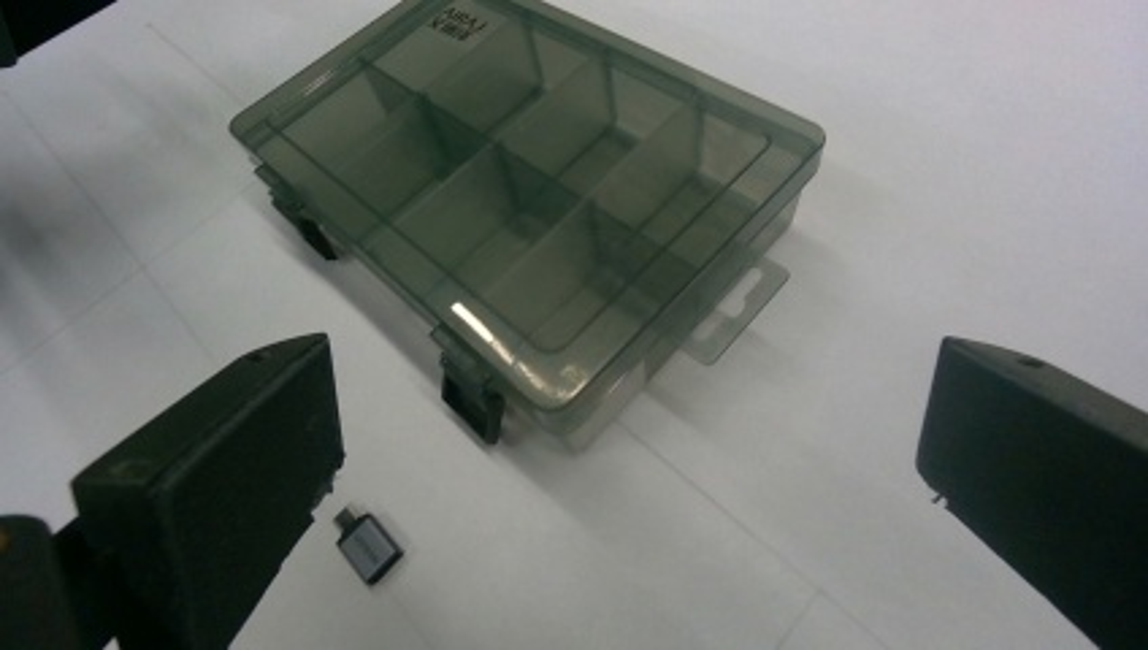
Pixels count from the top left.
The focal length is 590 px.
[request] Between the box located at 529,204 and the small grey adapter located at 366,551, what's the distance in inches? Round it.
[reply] Roughly 6 inches in a straight line.
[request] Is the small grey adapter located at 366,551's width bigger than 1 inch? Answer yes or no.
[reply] No.
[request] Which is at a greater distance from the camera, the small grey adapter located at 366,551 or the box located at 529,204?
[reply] The box is further away.
